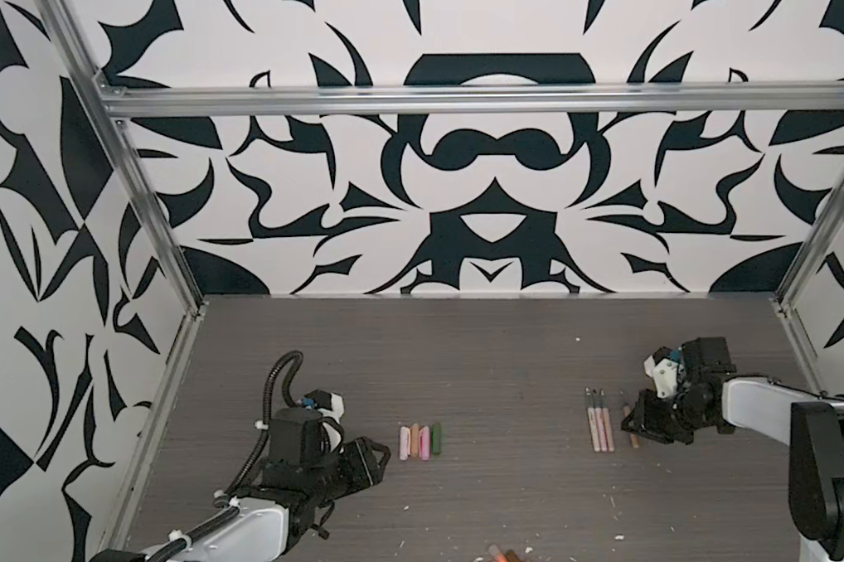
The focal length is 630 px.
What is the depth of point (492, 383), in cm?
109.7
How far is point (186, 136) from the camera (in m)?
1.014
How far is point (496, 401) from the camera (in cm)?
108.9
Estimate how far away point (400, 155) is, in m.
1.046
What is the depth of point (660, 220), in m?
1.151
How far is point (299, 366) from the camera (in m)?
0.773
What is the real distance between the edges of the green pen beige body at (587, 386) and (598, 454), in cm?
12.7
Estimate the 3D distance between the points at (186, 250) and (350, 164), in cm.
37.7
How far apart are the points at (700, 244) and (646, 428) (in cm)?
45.3
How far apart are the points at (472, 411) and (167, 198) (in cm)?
64.7
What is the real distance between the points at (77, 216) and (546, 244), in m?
0.767
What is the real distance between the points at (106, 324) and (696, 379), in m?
0.904
